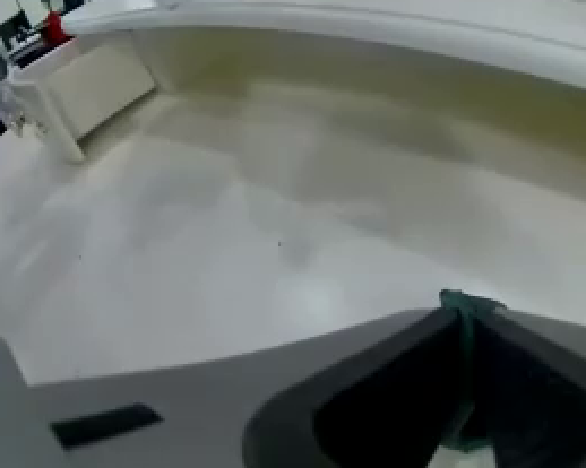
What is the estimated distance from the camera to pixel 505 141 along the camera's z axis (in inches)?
6.25

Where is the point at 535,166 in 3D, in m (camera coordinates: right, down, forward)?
(0.119, -0.031, 0.142)

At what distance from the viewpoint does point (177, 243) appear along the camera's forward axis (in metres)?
0.210

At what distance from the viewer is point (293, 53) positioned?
0.305 meters

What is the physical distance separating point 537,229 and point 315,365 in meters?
0.112

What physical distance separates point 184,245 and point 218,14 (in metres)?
0.123

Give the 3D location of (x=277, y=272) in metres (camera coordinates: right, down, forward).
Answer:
(-0.007, 0.018, 0.173)

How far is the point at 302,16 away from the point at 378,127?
91 mm

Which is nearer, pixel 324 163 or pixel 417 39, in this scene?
pixel 417 39

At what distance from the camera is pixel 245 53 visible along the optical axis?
0.337 m

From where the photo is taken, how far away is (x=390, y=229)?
160 mm

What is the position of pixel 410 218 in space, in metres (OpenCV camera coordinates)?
(0.054, -0.006, 0.159)

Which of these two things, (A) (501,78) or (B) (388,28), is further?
(A) (501,78)

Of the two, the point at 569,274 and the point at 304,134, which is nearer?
the point at 569,274

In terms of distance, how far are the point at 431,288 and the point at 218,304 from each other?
3.82 inches

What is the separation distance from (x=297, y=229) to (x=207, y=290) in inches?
2.06

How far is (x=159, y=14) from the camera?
208mm

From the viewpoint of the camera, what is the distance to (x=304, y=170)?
0.675 feet

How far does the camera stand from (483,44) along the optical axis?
0.270 feet

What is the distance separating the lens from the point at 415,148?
18.3 cm

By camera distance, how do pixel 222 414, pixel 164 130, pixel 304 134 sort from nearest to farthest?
pixel 222 414, pixel 304 134, pixel 164 130

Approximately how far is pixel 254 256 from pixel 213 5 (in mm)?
133

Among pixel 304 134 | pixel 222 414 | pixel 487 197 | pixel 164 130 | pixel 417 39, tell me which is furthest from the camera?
pixel 164 130
